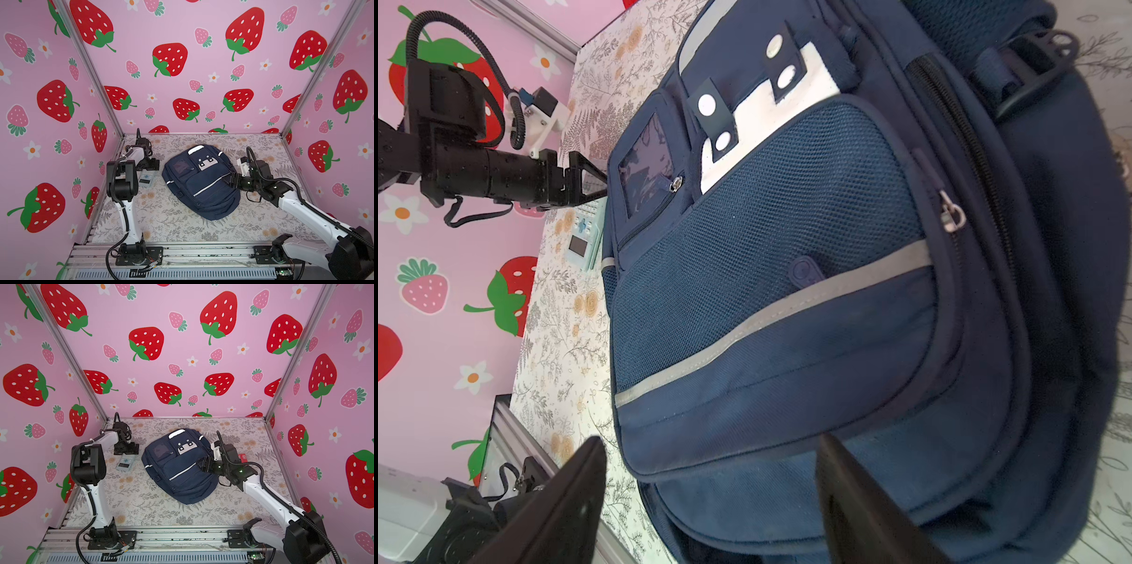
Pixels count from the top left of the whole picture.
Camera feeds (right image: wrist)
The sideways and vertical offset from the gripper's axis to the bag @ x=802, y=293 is four centimetres right and two centimetres up.
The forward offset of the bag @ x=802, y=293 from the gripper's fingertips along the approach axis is six centimetres.
